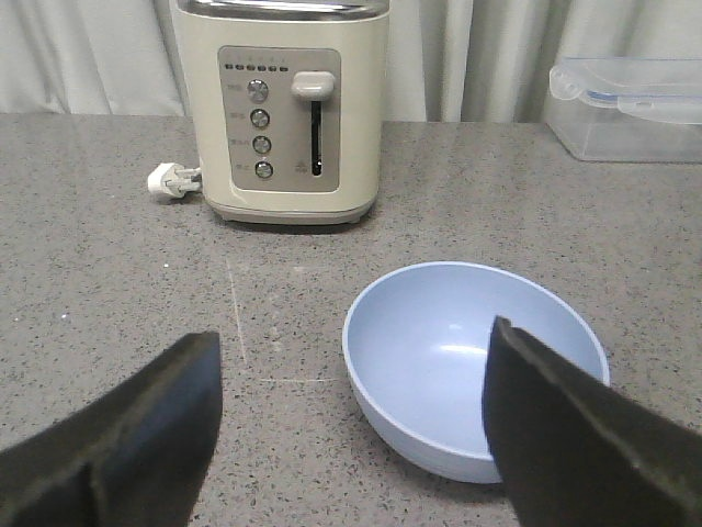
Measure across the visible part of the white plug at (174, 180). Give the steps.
Actual size ≈ 3.0 cm
Edge pixels: (173, 196), (176, 163)
Size in the image = √((176 − 173)² + (196 − 163)²) = 33 px
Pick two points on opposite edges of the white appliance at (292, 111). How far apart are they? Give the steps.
Actual size ≈ 14.0 cm
Edge pixels: (192, 111), (382, 111)
Size in the image = 382 − 192 = 190 px
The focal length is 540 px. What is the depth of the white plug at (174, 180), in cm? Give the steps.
Distance from the camera = focal length × actual size / size in the image = 540 × 3.0 / 33 = 49.1 cm
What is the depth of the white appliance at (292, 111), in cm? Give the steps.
Distance from the camera = focal length × actual size / size in the image = 540 × 14.0 / 190 = 39.8 cm
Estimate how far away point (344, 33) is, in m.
0.356
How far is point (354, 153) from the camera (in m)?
0.409
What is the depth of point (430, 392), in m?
0.317
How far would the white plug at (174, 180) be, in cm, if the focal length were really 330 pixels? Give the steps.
Distance from the camera = focal length × actual size / size in the image = 330 × 3.0 / 33 = 30.0 cm
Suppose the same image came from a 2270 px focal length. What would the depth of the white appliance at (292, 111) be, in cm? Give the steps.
Distance from the camera = focal length × actual size / size in the image = 2270 × 14.0 / 190 = 167.3 cm
